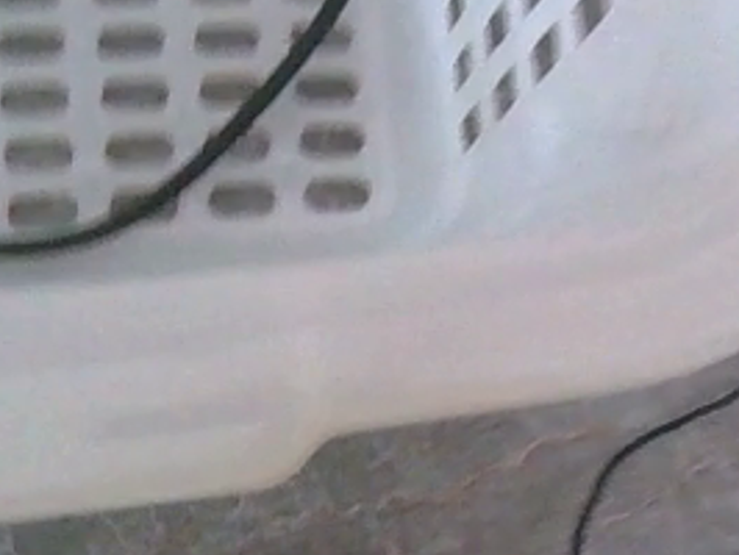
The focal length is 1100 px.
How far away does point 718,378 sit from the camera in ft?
0.636

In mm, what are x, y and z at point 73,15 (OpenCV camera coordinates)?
(-48, -43, 198)

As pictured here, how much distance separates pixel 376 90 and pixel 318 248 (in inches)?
1.21

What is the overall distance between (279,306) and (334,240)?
0.342 ft

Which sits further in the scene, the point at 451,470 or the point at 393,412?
the point at 451,470

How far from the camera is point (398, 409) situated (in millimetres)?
87

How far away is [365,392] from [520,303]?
0.047ft

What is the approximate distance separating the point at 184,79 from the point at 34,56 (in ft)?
0.079

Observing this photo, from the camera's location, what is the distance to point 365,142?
196 mm

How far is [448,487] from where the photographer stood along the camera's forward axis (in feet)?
0.615

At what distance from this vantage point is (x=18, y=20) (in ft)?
0.648

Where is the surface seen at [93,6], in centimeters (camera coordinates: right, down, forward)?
(-4.5, -4.5, 19.9)

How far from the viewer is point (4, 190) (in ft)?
0.624

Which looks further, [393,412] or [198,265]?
[198,265]

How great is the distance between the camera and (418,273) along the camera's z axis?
8.8 cm

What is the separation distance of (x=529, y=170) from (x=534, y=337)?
2.82 inches

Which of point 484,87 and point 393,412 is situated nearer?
point 393,412

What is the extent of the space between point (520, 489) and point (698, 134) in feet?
0.320

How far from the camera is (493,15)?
0.171m

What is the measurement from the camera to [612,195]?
0.107 meters

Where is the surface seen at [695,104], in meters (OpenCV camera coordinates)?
(0.033, -0.018, 0.109)
